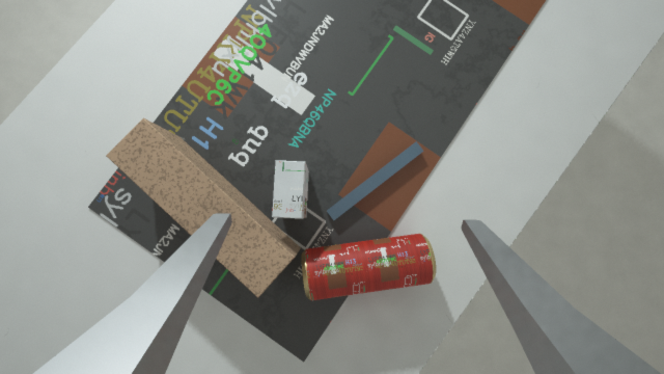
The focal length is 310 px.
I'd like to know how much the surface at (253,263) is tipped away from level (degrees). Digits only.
0
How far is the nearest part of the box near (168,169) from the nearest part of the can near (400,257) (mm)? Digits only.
4
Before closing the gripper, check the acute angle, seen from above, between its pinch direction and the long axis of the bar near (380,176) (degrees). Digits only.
39
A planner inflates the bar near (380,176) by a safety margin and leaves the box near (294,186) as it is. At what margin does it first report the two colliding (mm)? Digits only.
23
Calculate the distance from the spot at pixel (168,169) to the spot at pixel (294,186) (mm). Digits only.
117
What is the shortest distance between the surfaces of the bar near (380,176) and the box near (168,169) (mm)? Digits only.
49
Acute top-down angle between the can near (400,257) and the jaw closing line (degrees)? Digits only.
9
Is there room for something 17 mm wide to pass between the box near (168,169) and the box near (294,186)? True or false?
false
